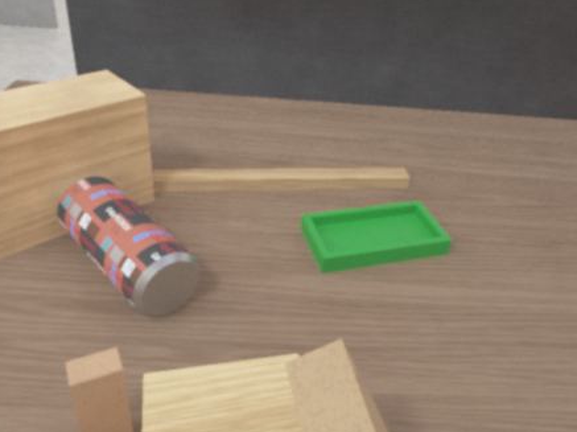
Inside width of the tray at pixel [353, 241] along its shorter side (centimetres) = 5
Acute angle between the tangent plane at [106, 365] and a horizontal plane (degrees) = 1
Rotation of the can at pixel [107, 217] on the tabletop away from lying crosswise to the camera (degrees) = 49
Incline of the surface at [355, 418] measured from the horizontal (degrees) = 24
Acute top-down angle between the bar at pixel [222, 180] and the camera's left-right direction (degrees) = 7
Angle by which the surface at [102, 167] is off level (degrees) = 90
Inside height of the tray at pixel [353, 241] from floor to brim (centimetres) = 1
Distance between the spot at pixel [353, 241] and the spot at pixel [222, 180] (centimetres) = 15
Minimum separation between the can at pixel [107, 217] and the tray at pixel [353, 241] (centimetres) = 10
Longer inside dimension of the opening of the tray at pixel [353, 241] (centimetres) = 11
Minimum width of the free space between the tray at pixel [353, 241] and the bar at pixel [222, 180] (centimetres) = 5
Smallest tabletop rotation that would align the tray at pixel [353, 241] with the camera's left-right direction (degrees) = 16
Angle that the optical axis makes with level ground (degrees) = 35
